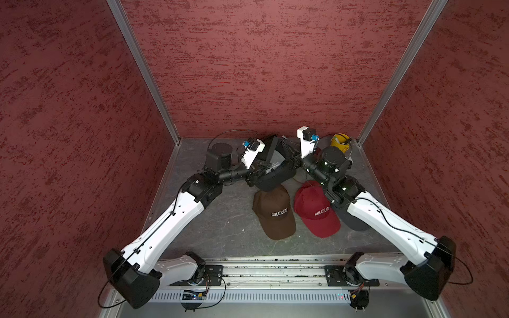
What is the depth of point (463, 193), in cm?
63.6
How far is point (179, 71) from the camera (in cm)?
92.3
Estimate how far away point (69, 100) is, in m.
0.564
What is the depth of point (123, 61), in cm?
78.4
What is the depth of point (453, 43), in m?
0.672
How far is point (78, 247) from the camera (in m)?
0.590
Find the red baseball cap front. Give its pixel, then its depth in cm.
(314, 208), 85.6 cm
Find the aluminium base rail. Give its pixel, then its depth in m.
(267, 272), 0.770 m
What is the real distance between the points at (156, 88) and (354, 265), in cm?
116.3
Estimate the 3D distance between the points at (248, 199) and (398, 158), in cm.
76.4
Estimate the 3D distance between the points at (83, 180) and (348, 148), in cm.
116.4
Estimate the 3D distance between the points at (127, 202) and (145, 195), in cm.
13.1
